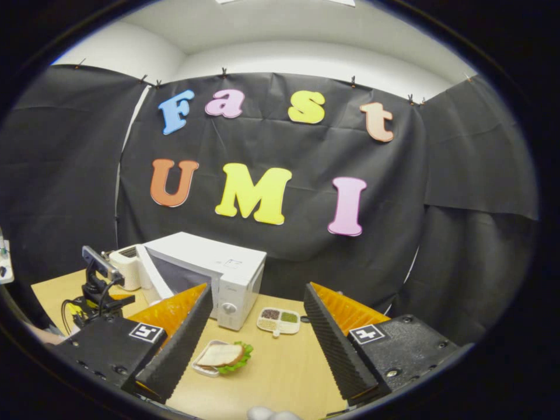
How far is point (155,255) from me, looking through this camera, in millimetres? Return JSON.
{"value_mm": 532}
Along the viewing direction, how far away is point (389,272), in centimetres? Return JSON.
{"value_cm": 85}
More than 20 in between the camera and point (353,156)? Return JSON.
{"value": true}
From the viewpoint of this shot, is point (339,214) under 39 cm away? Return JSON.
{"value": false}
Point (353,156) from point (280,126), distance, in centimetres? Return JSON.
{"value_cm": 41}
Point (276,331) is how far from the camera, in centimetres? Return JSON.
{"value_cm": 53}
